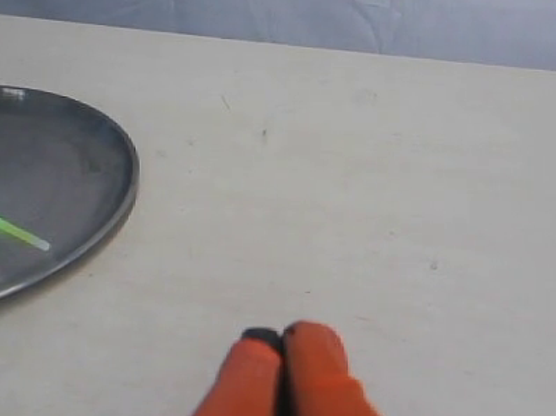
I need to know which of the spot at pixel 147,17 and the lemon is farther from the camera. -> I can't spot any lemon.
Give the range difference of the round steel plate at 50,127 relative to the spot at pixel 217,271. -> by 10.9 centimeters
